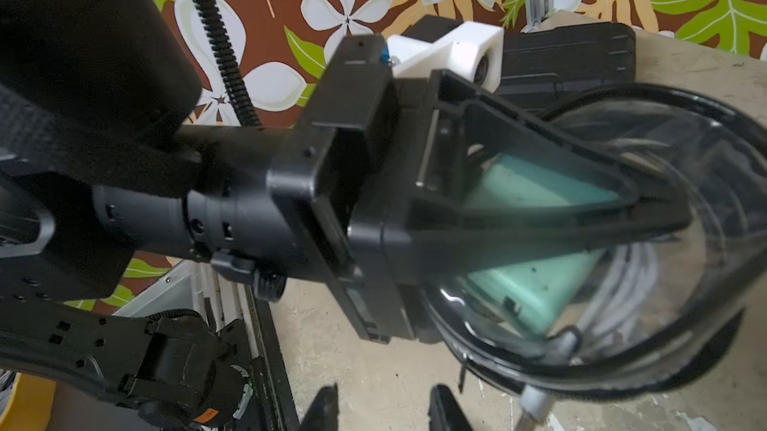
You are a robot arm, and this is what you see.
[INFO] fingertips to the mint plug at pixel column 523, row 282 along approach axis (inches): 0.6
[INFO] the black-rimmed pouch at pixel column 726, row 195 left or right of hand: right
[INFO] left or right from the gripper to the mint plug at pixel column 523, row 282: right
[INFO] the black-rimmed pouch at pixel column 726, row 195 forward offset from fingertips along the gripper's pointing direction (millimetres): 26
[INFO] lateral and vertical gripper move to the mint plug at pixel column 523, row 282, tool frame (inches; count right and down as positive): [1.5, -1.0]
